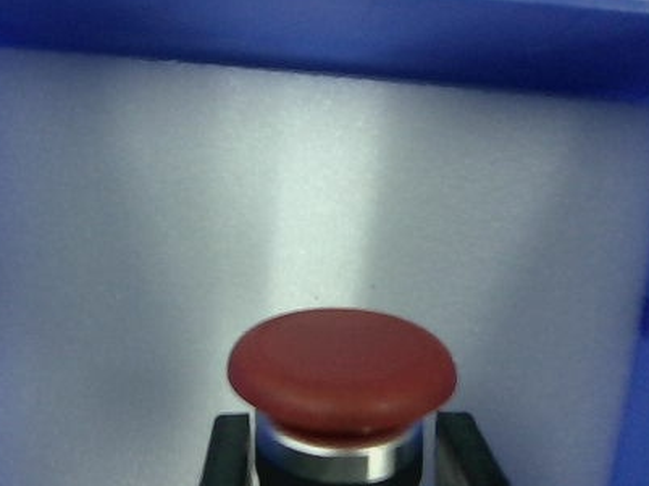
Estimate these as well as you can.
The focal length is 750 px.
> Could you tell me the width of the red-capped button, in millimeters?
41 mm
> Depth reading at the red-capped button, in millimeters?
131 mm
